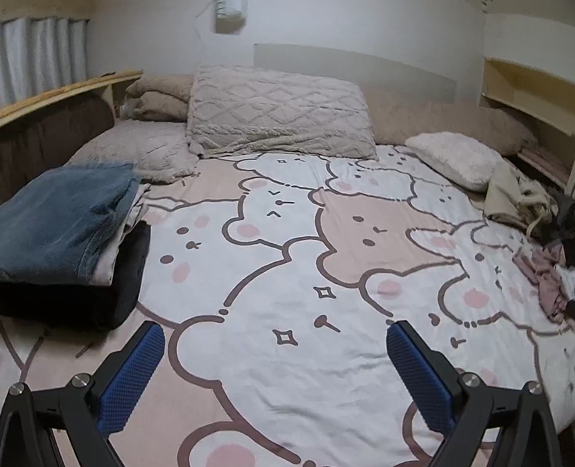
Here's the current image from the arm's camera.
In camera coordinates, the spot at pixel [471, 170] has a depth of 0.68 m.
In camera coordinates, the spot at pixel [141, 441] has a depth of 0.18 m.
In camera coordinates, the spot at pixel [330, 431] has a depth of 0.22 m.
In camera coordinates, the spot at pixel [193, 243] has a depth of 0.47 m.
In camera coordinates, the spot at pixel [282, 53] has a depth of 1.05 m.
